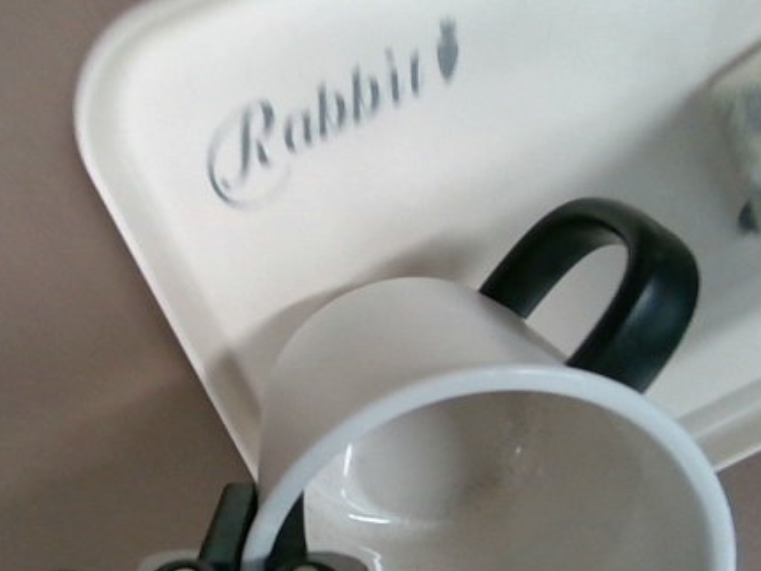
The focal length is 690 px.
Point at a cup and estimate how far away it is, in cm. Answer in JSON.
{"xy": [504, 467], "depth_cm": 21.5}
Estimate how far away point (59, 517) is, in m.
0.231
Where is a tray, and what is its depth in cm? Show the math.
Pixel: (493, 45)
Edge pixels: (87, 166), (732, 161)
Apparent size = √((732 - 87)² + (166 - 161)²) = 645 px
True size ≈ 21.0 cm
Depth = focal length × true size / apparent size = 690 × 21.0 / 645 = 22.5 cm
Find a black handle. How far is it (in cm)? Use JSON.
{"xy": [638, 334], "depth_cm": 11.7}
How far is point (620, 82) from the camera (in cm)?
21.8
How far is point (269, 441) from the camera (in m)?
0.156
